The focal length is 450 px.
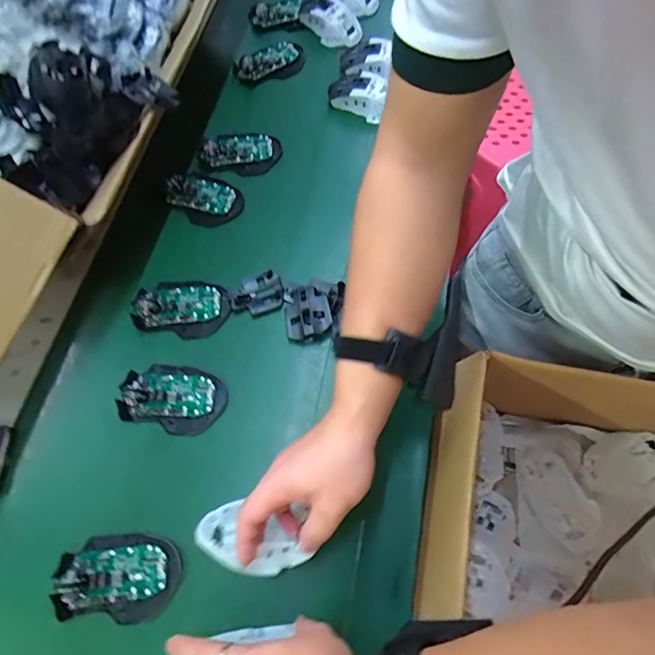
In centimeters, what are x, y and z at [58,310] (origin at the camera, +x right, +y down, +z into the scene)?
(-33.1, -2.1, 55.0)

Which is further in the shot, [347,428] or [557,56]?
[347,428]

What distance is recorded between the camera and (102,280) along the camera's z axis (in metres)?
0.593

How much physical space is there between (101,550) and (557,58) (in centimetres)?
53.1

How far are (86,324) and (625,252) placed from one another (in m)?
0.552

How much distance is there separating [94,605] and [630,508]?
620 millimetres

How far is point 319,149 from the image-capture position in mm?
649

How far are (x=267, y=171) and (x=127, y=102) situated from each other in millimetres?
187

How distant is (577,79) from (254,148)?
0.480 metres

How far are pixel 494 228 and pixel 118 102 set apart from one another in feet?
1.478

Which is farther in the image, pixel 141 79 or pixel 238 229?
pixel 238 229

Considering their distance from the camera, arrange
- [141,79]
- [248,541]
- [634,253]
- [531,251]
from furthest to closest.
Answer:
[141,79]
[531,251]
[248,541]
[634,253]

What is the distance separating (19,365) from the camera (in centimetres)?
52.8

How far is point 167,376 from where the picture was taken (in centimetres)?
50.2

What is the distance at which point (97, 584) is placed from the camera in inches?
16.57

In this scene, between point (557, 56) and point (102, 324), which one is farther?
point (102, 324)

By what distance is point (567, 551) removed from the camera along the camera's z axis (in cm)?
53.7

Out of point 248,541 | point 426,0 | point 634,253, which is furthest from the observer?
point 248,541

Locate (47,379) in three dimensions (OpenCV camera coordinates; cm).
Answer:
(-31.4, 5.8, 50.1)

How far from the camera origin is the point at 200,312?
0.534m

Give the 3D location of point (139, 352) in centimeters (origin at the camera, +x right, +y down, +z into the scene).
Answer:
(-21.6, 2.9, 51.5)

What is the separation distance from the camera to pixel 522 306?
506mm

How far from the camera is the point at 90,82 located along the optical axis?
0.503 metres
